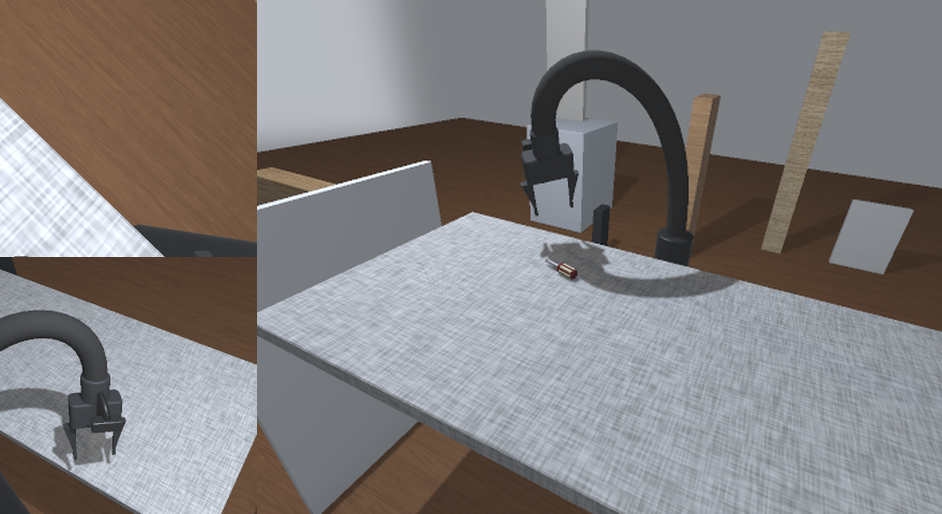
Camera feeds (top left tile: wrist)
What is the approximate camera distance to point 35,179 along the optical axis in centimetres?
19.5

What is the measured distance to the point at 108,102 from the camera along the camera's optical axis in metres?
1.01

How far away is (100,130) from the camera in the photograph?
3.176ft

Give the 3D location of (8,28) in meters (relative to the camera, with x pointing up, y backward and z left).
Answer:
(0.376, -0.973, 0.450)

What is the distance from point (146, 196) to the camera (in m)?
0.95

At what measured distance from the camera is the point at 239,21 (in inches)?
52.52

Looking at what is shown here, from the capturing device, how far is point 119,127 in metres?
0.99

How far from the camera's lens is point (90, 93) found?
99.8 centimetres

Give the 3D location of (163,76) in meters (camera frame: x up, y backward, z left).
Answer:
(0.212, -1.118, -0.141)

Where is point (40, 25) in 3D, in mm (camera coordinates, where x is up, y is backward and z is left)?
(399, -1017, 341)

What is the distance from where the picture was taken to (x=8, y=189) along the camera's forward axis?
0.19m

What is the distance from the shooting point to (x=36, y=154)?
20.0 cm

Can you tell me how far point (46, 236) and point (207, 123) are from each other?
1.01 m
